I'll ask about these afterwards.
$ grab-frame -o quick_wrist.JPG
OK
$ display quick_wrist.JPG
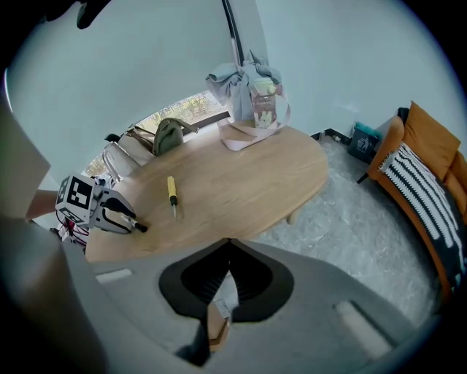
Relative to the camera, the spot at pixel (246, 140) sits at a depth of 366 millimetres.
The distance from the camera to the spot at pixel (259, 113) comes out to 334 millimetres.
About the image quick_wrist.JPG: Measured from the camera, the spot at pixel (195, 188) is 270 millimetres away.
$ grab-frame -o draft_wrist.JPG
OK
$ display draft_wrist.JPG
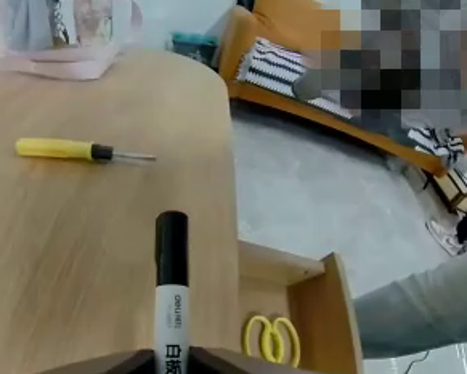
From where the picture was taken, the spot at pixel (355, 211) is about 1153 millimetres away.
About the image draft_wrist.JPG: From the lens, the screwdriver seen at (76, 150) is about 221 millimetres away.
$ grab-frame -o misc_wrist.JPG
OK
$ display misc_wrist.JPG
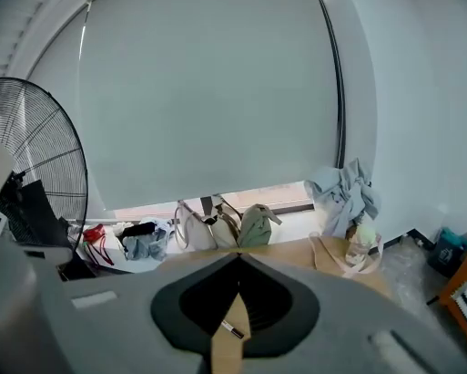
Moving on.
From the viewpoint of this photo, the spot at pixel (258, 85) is 609 millimetres away.
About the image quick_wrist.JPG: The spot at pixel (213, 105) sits 792 millimetres from the camera.
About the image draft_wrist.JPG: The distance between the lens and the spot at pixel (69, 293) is 136 millimetres.
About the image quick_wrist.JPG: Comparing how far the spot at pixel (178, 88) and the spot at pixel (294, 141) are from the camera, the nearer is the spot at pixel (294, 141).
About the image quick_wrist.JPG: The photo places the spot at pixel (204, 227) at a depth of 199 millimetres.
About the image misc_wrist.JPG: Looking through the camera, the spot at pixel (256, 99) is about 638 millimetres away.
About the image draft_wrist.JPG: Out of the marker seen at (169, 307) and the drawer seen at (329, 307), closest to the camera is the marker.
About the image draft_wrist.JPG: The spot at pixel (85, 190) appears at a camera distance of 205 millimetres.
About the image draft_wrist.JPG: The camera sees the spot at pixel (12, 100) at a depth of 278 millimetres.
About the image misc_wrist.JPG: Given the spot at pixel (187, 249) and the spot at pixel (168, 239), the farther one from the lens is the spot at pixel (168, 239).
